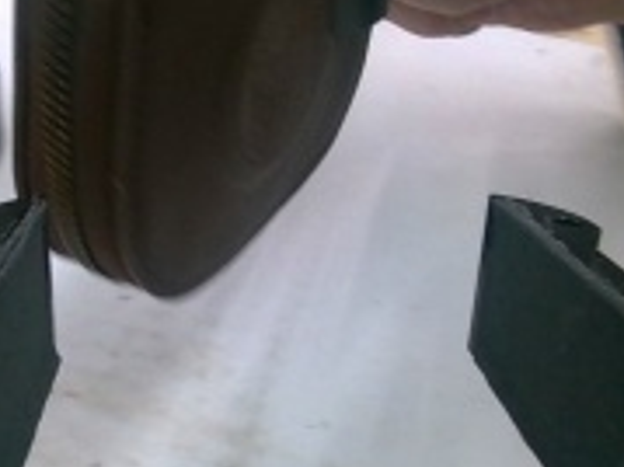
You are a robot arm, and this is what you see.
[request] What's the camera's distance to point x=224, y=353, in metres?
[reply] 0.254 m
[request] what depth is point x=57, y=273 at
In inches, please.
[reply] 10.6 in
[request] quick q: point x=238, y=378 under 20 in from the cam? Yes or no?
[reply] yes
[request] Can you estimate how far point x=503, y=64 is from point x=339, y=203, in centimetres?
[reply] 17.9 cm
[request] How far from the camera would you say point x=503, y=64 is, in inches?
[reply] 17.9 in
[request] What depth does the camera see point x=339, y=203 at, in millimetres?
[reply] 330 mm
